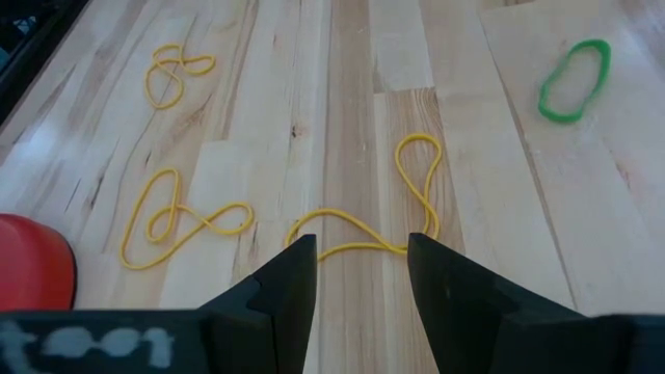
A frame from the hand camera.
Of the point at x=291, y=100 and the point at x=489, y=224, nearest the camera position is the point at x=489, y=224.
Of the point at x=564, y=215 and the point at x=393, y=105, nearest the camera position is the point at x=564, y=215.
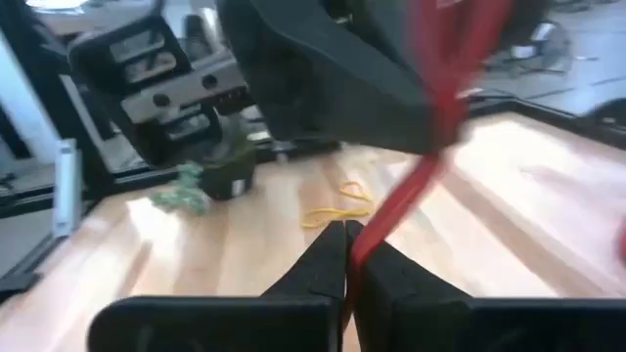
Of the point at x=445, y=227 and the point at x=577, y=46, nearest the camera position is the point at x=445, y=227.
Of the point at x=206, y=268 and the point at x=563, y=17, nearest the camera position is the point at x=206, y=268.
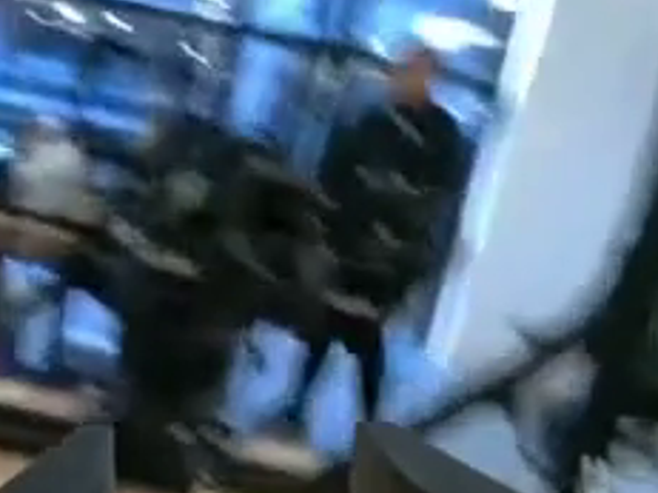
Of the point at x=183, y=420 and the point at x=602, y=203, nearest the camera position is the point at x=183, y=420.
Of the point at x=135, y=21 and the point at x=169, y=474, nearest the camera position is the point at x=169, y=474.
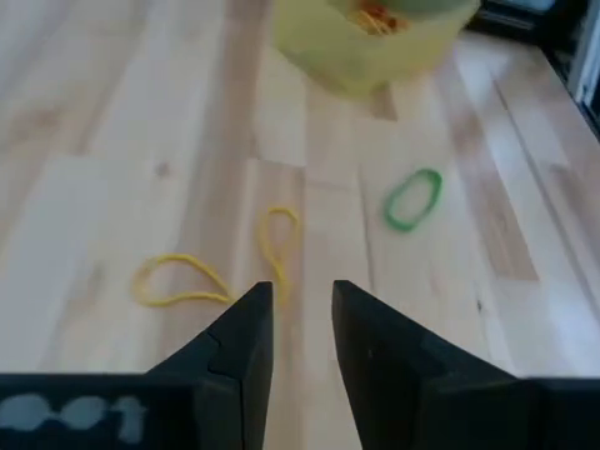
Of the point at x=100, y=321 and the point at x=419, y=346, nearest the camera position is the point at x=419, y=346.
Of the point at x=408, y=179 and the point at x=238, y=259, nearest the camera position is the point at x=238, y=259.
